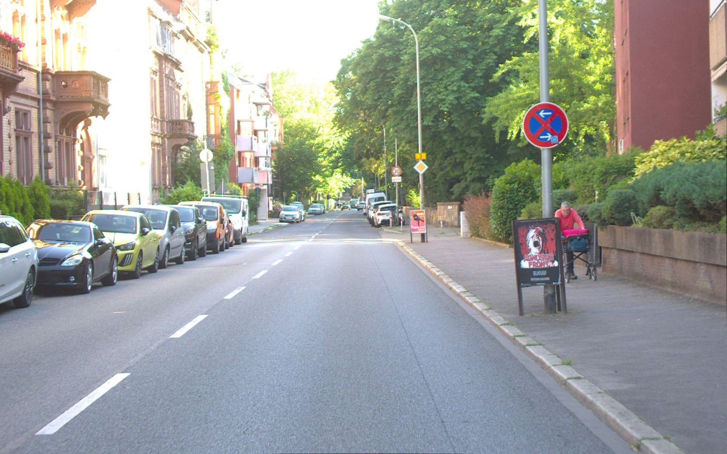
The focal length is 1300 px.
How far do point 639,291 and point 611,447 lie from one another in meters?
12.0

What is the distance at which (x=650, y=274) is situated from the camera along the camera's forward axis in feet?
71.0

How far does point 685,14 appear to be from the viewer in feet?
129

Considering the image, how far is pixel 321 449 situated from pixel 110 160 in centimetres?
4513

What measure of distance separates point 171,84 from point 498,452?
63282 millimetres

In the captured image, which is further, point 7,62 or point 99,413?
point 7,62

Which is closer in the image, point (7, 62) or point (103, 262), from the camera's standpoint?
point (103, 262)

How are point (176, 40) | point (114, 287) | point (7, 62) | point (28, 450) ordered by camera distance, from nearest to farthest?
point (28, 450) → point (114, 287) → point (7, 62) → point (176, 40)

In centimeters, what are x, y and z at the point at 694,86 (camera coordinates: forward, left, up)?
(3931, -1009, 411)

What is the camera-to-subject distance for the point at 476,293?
21.5m

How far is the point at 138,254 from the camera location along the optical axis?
2783 centimetres

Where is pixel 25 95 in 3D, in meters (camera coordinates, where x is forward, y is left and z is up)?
(39.47, 10.21, 3.85)

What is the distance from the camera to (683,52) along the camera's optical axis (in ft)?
129

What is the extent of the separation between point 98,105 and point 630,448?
1476 inches

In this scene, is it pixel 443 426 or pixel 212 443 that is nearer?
pixel 212 443

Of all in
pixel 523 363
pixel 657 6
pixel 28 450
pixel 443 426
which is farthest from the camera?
pixel 657 6

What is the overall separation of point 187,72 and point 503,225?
3619cm

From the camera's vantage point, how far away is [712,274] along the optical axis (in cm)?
1778

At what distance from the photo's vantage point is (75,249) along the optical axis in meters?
23.3

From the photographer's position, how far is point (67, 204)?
1486 inches

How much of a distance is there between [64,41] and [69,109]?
7.43ft

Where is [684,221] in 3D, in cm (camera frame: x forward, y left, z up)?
(1959, -488, 1)

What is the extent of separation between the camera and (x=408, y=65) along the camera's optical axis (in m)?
74.5
